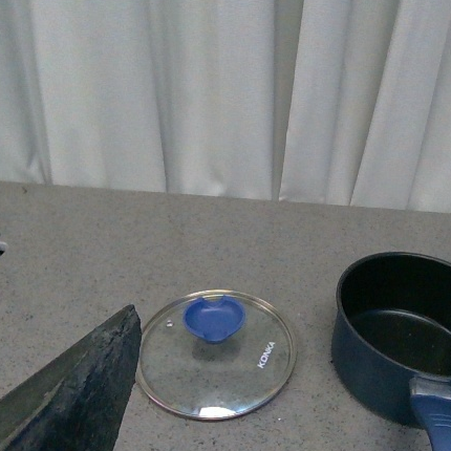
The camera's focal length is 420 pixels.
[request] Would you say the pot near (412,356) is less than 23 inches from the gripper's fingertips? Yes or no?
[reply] Yes.
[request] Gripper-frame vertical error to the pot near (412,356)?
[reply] 10.2 inches down.
